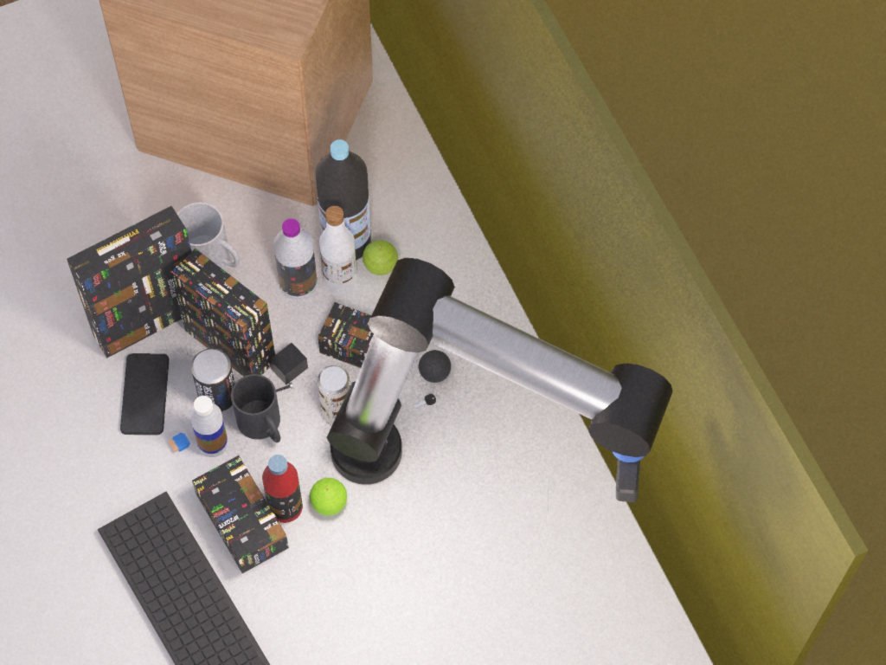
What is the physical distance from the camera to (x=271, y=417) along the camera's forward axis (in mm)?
3173

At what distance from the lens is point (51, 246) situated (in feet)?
11.209

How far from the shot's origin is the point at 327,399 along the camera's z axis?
124.75 inches

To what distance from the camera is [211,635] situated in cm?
307.3

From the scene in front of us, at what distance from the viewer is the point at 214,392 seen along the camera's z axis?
10.484 feet

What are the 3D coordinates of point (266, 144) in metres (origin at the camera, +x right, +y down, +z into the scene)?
(-0.309, -0.328, 3.320)

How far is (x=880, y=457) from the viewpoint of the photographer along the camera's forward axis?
4.124 meters

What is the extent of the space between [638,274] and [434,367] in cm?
45.0

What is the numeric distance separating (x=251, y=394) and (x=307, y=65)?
571 mm

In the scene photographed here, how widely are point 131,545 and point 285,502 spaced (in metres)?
0.271

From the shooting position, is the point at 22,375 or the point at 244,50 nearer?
the point at 244,50

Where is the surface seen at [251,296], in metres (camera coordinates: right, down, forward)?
(-0.315, -0.059, 3.129)

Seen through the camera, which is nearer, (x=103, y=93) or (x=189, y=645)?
(x=189, y=645)

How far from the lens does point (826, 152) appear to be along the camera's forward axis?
4.475 metres

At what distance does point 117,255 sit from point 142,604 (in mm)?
570

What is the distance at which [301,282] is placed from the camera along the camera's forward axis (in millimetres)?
3315

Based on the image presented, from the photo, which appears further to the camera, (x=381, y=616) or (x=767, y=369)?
(x=767, y=369)
